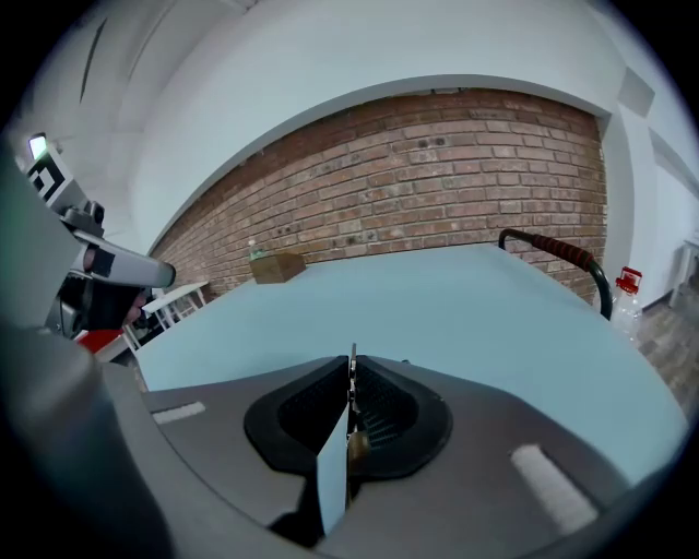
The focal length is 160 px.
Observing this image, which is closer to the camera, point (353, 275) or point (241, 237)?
point (353, 275)

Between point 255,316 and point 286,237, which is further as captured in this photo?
point 286,237

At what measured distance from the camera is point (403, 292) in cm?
37.8

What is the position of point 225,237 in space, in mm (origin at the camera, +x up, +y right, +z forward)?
(273, -899, 995)

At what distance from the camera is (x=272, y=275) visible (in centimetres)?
63.9

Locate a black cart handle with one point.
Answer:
(551, 246)

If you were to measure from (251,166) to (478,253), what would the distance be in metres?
1.177

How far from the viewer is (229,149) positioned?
1.975 ft

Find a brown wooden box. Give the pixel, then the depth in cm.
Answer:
(276, 265), 61.0 cm

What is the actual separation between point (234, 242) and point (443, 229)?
1251 mm

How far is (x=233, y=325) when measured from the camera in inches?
15.29

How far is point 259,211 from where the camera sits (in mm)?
840

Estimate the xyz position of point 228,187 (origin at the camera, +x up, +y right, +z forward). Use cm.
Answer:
(57.0, -78.6, 83.8)

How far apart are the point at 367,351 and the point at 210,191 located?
1429 millimetres

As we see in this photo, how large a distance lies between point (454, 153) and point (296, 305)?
79.7cm

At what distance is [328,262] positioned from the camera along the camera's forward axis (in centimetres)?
79.3

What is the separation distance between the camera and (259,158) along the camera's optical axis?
71.9 cm

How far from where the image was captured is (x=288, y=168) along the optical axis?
70.4 cm

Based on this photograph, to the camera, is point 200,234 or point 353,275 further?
point 200,234
